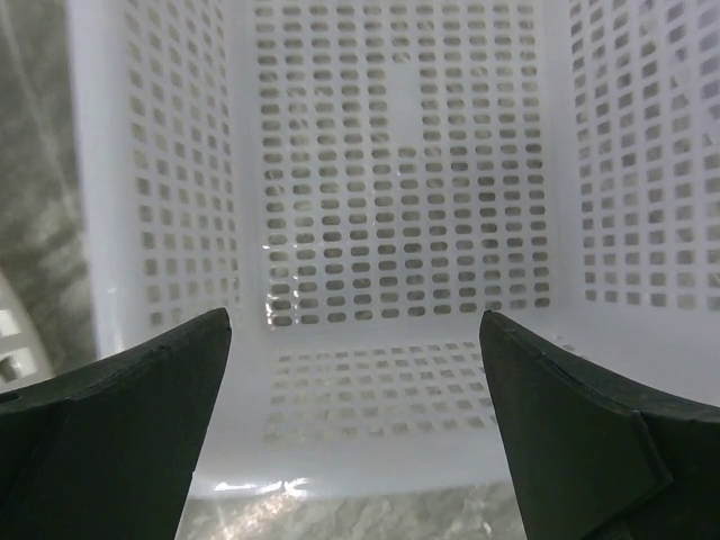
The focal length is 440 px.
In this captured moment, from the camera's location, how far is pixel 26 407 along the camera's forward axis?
2.66 inches

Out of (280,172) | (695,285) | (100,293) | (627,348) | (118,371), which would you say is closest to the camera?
(118,371)

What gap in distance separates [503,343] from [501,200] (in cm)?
16.8

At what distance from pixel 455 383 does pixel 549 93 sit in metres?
0.192

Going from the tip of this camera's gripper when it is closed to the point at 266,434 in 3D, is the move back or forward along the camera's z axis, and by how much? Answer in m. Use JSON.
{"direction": "forward", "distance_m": 0.025}

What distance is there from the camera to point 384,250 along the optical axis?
271mm

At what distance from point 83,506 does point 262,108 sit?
230mm

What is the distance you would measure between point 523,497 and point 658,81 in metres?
0.206

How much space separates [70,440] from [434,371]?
0.177 m

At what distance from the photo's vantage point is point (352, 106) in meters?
0.267

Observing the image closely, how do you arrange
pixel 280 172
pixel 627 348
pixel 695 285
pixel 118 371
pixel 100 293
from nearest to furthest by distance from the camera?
pixel 118 371 → pixel 100 293 → pixel 695 285 → pixel 627 348 → pixel 280 172

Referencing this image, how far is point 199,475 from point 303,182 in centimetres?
16.6

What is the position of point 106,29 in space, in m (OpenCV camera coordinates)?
(-0.092, -0.083, 0.153)

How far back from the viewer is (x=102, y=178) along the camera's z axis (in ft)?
0.505

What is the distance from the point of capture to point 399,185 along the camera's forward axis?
0.882 feet

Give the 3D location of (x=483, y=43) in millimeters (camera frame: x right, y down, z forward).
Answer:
(71, -140, 274)

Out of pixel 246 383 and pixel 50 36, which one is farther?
pixel 50 36

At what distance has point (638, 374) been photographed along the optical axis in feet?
0.698

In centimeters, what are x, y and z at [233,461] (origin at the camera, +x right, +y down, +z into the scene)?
(-4.9, 7.0, 15.9)

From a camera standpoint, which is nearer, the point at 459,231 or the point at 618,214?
the point at 618,214

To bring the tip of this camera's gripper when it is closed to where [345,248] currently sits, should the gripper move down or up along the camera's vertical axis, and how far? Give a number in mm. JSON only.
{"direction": "up", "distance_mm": 30}

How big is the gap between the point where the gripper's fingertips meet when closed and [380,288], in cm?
12.0

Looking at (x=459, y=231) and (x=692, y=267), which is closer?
(x=692, y=267)

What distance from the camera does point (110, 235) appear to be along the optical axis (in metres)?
0.154

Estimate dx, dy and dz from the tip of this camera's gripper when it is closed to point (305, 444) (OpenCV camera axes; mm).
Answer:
(-19, 49, 19)

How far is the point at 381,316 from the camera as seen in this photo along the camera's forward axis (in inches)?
10.56

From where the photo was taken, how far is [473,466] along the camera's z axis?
0.544ft
